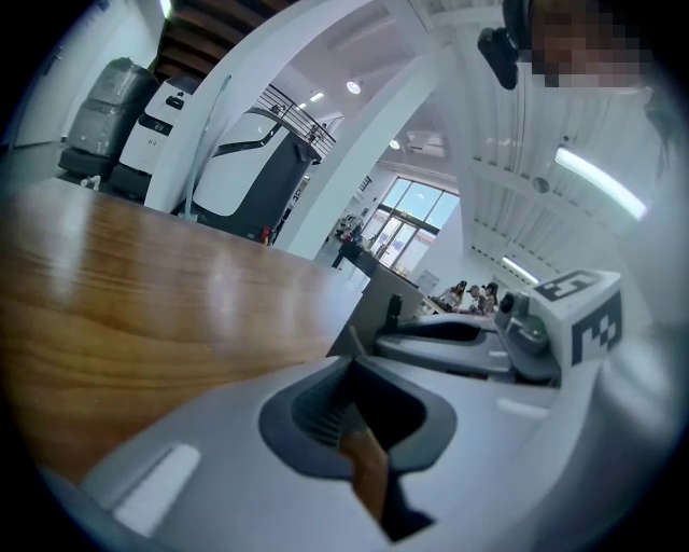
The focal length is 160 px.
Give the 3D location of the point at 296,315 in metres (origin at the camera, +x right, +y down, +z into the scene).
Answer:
(-0.090, 0.070, 0.274)

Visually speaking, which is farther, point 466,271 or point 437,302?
point 466,271

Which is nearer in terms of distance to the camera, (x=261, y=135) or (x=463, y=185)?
(x=261, y=135)

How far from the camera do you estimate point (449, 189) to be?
16.238ft

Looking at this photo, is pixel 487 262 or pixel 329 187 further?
pixel 487 262

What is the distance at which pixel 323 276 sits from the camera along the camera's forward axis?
537 millimetres

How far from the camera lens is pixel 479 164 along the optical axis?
158.7cm

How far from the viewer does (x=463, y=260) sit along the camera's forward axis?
4.491m

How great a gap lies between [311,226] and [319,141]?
600.5 centimetres

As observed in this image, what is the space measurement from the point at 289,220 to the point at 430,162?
6461 mm

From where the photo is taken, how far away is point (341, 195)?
2.980ft

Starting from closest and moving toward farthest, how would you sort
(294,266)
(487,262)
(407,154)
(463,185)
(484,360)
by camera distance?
(484,360)
(294,266)
(463,185)
(487,262)
(407,154)

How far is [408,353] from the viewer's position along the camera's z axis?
0.100 metres

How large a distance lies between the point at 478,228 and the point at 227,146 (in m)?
4.495

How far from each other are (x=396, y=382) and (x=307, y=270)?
46.3cm

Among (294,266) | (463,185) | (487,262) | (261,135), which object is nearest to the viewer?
(294,266)

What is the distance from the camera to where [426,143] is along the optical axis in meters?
4.250

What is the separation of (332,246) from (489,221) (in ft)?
15.835

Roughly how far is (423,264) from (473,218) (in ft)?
8.290

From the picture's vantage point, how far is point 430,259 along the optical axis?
516.4 cm

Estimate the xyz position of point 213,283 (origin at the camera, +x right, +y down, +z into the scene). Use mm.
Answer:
(-204, 11, 206)

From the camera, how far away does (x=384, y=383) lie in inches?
2.87

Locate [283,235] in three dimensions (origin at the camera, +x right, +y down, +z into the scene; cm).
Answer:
(-40.9, -25.8, 98.2)
